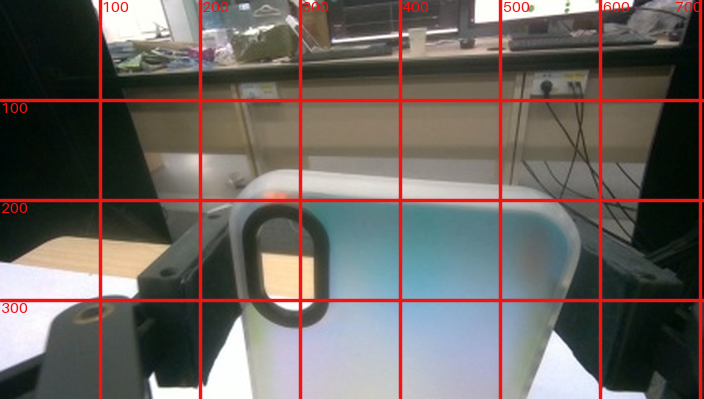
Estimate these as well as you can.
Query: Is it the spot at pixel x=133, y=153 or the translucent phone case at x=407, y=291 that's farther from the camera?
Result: The spot at pixel x=133, y=153 is the farther one.
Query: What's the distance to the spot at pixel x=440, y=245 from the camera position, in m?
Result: Estimated at 0.07 m.
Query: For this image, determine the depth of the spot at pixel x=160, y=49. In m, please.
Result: Depth: 1.80 m.
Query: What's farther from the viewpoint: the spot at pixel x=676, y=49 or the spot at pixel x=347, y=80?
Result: That would be the spot at pixel x=347, y=80.
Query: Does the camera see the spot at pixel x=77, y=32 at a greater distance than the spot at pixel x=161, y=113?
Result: no
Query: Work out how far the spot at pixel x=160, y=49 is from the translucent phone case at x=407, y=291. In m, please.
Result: It's about 2.13 m.
